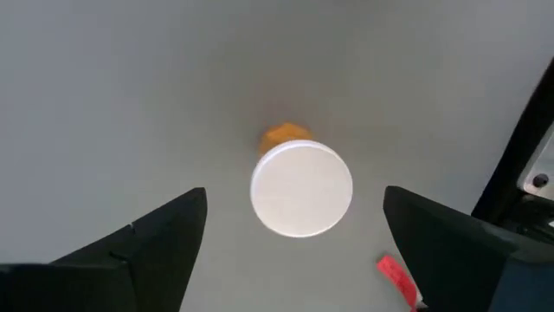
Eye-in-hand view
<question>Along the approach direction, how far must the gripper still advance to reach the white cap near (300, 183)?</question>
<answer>18 millimeters</answer>
